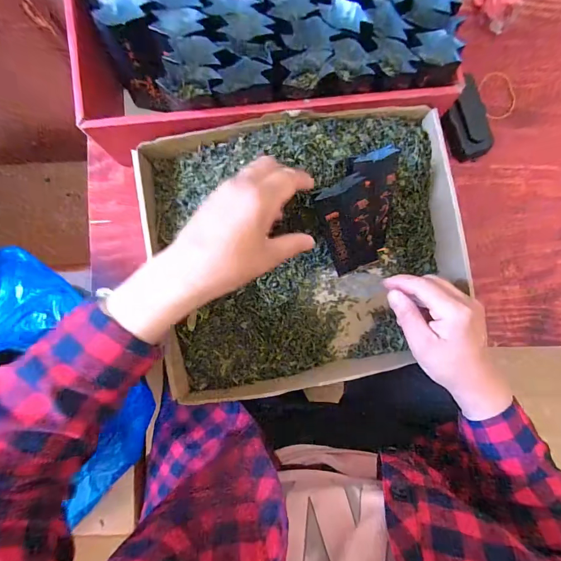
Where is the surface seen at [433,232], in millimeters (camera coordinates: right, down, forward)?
(184, -57, 430)

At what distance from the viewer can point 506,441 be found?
31.7 cm

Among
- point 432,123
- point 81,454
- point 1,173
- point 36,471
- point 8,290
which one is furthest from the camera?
point 1,173

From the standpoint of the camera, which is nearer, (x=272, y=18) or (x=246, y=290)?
(x=272, y=18)

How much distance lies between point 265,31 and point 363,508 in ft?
1.368

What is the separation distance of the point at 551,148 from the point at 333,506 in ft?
1.715

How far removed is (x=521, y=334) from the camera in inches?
17.89

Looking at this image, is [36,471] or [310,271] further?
[310,271]

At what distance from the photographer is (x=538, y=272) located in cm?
46.1

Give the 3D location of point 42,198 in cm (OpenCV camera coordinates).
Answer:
(-73.6, -25.2, 118.7)

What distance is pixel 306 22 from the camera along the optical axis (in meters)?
0.349

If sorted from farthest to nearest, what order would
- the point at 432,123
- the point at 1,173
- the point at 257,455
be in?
the point at 1,173 > the point at 432,123 > the point at 257,455

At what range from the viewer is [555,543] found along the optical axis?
29.8 centimetres

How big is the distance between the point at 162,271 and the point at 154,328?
0.138ft

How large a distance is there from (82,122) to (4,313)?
0.646 ft

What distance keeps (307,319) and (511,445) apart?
24.2 cm

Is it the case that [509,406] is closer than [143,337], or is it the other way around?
[143,337]

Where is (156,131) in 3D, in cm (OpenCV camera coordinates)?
(-12.9, -15.6, 40.0)

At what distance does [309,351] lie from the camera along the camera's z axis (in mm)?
421

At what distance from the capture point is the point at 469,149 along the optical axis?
18.05 inches

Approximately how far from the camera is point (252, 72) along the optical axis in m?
0.344

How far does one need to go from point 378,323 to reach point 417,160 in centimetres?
19.5

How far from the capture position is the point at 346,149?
370mm
